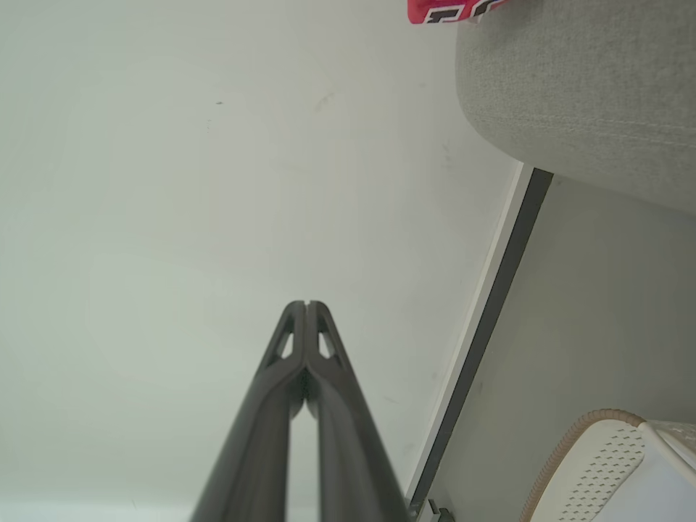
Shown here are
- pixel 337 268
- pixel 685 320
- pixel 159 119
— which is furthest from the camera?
pixel 337 268

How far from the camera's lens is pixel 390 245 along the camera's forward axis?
2.232 feet

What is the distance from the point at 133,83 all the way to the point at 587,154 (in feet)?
1.940

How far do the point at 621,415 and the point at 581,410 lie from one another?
24.3 centimetres

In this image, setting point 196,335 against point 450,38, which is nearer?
point 450,38

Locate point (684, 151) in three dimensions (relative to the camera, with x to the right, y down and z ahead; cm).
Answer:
(15.6, -5.1, 17.7)

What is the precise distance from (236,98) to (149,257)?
31.9cm

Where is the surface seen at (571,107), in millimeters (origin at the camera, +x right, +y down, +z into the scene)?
(134, -92, 230)

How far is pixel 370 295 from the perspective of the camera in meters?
0.713

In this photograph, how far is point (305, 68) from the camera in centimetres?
55.3

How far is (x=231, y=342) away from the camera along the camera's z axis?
2.329 ft

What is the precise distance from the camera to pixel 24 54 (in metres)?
0.485

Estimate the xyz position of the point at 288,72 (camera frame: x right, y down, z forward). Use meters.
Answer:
(-0.092, -0.285, 0.551)

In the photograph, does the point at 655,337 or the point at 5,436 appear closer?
the point at 655,337

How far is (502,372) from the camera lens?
783 millimetres

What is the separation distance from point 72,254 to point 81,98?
0.885 ft

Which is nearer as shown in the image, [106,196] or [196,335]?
[106,196]

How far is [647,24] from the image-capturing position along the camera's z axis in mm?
170

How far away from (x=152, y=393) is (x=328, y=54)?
752 mm

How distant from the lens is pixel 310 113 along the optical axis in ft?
1.893

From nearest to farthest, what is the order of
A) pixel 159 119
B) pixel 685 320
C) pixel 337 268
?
1. pixel 685 320
2. pixel 159 119
3. pixel 337 268

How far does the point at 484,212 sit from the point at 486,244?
0.065 meters

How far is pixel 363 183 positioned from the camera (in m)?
0.631
